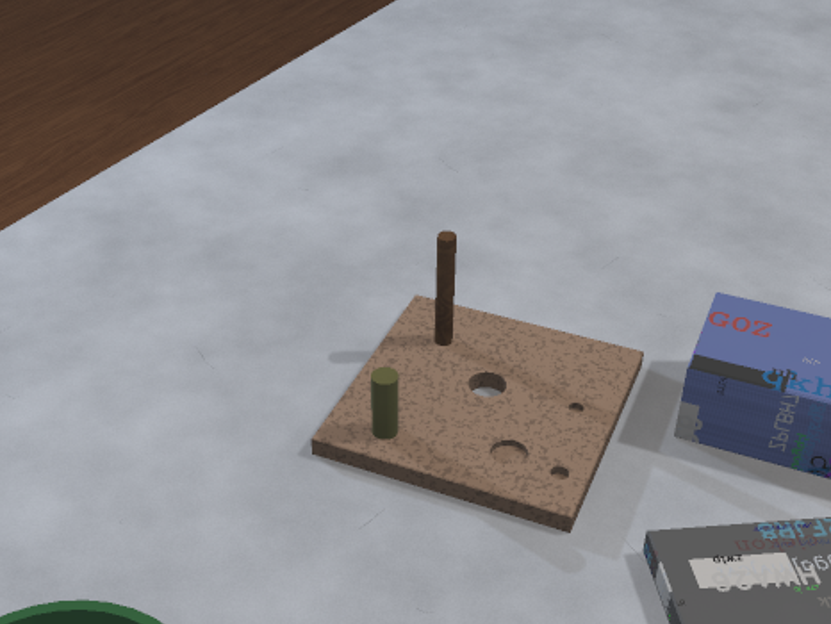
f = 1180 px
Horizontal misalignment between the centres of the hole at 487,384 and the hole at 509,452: 42 millimeters
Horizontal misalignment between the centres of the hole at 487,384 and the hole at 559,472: 58 millimeters
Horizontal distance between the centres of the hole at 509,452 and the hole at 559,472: 21 millimeters
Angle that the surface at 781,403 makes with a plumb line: 0°
